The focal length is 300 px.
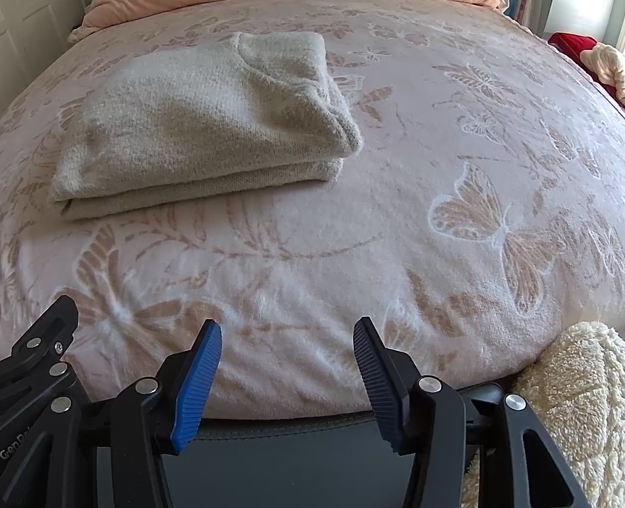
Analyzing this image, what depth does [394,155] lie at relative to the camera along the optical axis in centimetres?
25.2

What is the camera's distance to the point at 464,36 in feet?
1.714

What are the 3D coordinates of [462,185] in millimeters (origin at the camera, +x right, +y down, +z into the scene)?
(130, -57, 235)

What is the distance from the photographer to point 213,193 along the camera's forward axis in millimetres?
215

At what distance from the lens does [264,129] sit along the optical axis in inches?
7.34

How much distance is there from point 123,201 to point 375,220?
192 mm

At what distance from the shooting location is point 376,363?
9.1cm

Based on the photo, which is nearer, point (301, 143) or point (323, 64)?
point (301, 143)

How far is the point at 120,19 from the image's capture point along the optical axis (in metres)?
0.634

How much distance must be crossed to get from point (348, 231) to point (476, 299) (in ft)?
0.335

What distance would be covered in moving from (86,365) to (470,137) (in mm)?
399

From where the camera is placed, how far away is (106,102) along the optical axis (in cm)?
19.7

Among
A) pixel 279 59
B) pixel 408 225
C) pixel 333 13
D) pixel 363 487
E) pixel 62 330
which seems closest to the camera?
pixel 62 330

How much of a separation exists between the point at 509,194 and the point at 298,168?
19.1 centimetres

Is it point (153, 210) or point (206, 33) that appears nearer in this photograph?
point (153, 210)

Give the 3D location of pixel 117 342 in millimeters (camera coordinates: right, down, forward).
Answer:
(-128, 60, 167)

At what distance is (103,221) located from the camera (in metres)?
0.208
